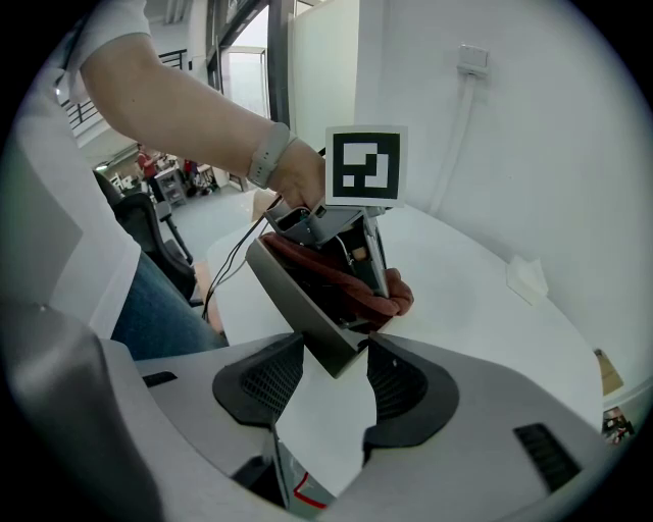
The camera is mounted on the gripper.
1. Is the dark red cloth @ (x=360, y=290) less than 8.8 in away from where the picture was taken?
yes
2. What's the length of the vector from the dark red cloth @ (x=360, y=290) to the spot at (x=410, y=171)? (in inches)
Somewhere around 20.2 in.
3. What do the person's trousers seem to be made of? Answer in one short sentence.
They seem to be made of blue denim.
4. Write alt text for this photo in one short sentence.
A wrist-camera view of a person's hand holding a device with a square black-and-white marker, beside a reddish-brown cloth and a grey box on a white table.
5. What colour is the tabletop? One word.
White
